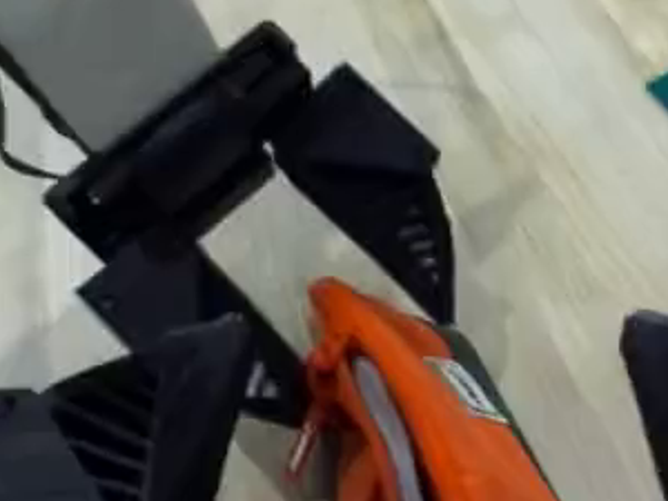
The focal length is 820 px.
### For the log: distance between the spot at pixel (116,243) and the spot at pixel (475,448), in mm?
146mm

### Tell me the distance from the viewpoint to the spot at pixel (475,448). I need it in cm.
24.4cm

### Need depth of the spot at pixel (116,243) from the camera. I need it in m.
0.301m

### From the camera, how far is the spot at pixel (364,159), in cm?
29.7cm

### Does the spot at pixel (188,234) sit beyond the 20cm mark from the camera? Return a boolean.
true

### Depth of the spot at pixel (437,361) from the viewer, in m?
0.293m

